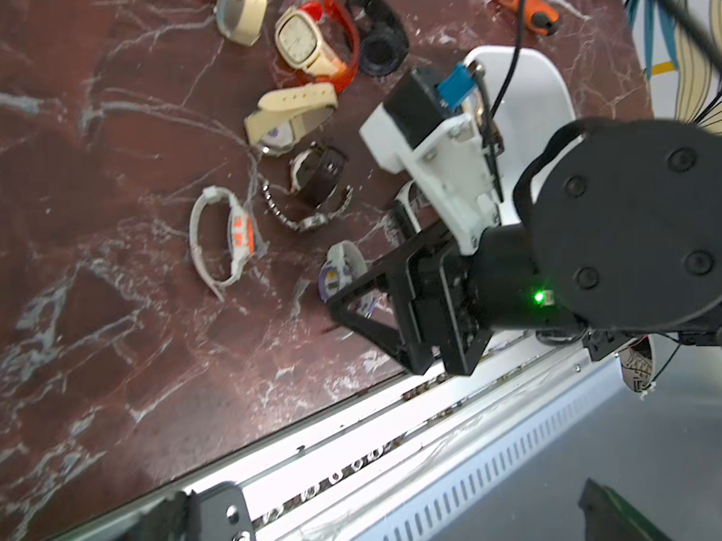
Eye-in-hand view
(1) Compute the displacement from the fingertips to the beige-strapped watch at (293, 111) in the end-effector frame. Use centimetres. Round it. Leave out the unit. Positive means right and up and forward.
Solution: -7, +6, +25
